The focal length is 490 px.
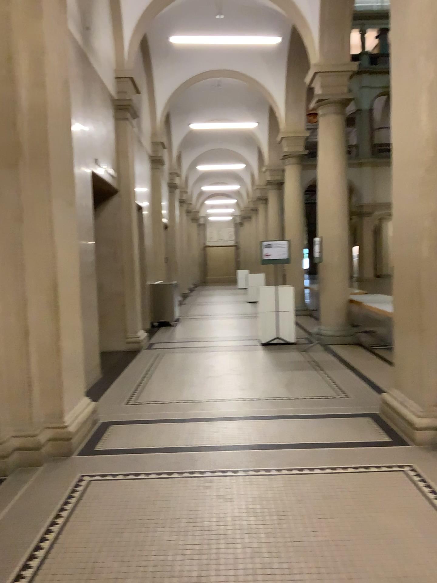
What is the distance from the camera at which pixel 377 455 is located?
11.8 feet

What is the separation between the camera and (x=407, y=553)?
243cm

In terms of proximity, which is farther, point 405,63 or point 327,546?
point 405,63

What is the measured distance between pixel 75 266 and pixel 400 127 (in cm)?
289

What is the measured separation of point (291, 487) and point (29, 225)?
269 centimetres

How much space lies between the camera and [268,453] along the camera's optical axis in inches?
145

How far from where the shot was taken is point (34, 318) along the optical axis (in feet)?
12.3

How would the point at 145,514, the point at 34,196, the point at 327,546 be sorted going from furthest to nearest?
the point at 34,196
the point at 145,514
the point at 327,546

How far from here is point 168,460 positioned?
364 cm

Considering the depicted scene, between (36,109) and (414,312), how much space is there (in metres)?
3.41

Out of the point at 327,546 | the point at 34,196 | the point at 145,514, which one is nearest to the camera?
the point at 327,546

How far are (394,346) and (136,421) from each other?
2448 mm

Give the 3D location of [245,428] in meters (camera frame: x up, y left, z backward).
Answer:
(-1.21, -0.23, -4.24)

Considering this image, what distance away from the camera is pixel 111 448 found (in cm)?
389

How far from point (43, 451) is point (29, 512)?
797 millimetres

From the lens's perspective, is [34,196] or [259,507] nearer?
[259,507]

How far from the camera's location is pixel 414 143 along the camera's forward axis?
3.83 m

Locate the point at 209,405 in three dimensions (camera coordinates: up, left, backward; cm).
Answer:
(-116, 10, -489)

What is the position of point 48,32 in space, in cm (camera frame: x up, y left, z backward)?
(200, 133, -376)

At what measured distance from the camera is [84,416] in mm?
4316

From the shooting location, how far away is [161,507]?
294cm

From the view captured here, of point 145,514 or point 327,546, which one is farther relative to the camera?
point 145,514

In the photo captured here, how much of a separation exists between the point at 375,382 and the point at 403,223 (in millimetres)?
1695
